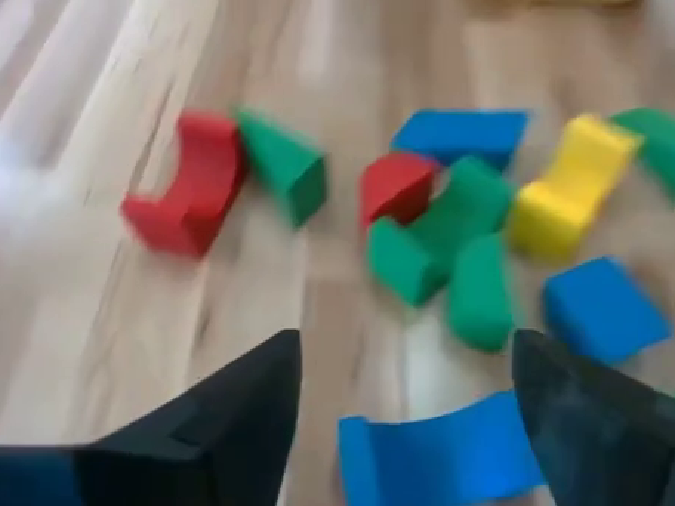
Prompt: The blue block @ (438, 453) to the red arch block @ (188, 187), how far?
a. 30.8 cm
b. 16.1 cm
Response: b

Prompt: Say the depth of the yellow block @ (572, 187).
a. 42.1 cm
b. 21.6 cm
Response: b

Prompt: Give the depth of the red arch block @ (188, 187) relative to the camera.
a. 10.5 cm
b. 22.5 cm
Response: b

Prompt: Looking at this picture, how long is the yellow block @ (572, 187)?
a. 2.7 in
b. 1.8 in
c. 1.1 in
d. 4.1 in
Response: a

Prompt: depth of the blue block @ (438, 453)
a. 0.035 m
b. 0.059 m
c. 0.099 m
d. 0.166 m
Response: d

